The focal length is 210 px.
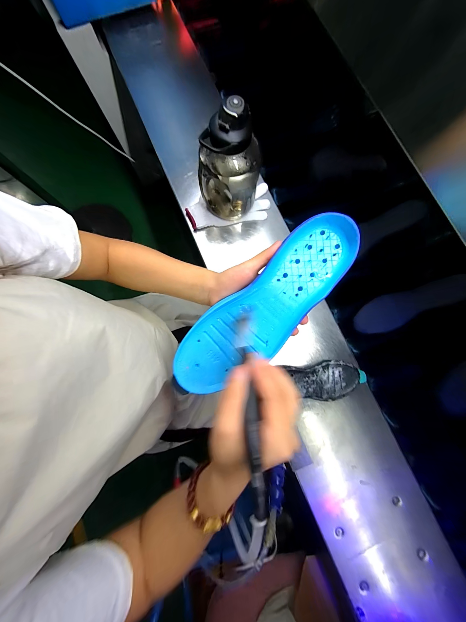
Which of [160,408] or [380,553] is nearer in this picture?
[160,408]

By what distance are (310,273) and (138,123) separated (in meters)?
1.141

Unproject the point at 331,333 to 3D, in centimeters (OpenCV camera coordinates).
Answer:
(24.0, 5.6, 51.3)

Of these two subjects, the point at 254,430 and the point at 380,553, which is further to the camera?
the point at 380,553

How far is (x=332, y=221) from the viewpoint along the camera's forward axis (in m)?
0.250

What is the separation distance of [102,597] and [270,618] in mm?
588

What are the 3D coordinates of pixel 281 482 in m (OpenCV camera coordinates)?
(0.084, 0.298, 0.368)

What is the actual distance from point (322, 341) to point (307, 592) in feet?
2.021

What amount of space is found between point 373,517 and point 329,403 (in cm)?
25.1

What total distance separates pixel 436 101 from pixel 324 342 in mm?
701

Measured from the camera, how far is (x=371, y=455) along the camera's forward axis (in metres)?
0.474

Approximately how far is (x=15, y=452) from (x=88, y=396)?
5.8 centimetres

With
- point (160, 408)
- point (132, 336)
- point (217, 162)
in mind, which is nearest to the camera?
point (132, 336)

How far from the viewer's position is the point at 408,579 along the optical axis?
17.19 inches

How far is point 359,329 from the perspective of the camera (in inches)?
21.86

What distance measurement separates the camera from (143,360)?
0.854 feet

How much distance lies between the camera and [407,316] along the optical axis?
51.1 cm

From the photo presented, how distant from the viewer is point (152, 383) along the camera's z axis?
264 mm

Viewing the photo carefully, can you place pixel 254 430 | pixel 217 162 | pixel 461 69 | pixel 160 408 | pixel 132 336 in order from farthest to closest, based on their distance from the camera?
pixel 461 69, pixel 217 162, pixel 160 408, pixel 132 336, pixel 254 430

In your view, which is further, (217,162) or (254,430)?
(217,162)

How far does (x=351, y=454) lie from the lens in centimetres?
47.0

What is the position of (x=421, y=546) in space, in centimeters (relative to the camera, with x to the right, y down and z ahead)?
(40.0, 50.0, 44.9)

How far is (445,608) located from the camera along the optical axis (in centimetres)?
42.6
